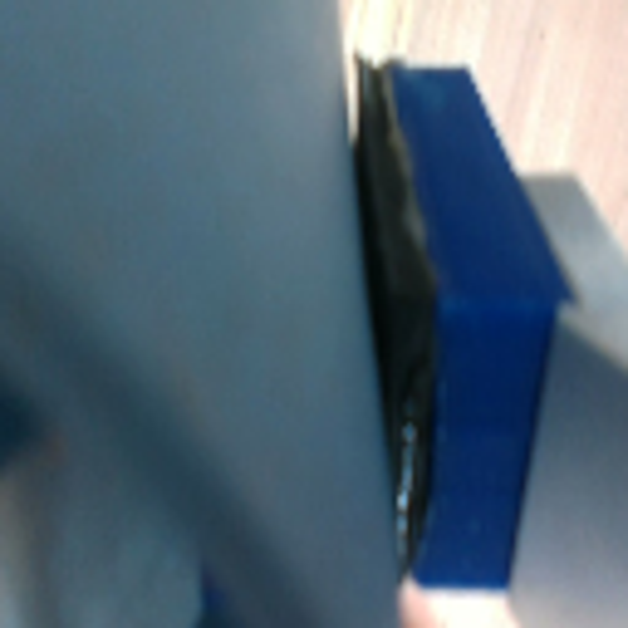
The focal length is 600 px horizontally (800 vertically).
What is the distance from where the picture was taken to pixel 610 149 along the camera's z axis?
32.9 centimetres

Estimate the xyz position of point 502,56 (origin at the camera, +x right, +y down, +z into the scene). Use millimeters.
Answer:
(96, -98, 312)

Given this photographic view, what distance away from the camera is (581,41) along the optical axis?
0.31 metres

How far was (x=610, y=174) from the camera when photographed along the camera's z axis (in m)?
0.33

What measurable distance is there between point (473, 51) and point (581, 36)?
54 mm

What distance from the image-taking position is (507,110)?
0.32 m

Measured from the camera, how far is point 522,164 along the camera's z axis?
1.091 feet

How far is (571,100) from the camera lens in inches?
12.59

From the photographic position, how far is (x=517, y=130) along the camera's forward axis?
326 mm

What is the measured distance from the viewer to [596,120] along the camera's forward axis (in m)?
0.32

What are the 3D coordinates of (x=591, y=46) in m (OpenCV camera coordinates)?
(0.140, -0.101, 0.310)

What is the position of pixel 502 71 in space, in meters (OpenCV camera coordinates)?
(0.097, -0.093, 0.314)

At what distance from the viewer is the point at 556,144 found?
1.078ft
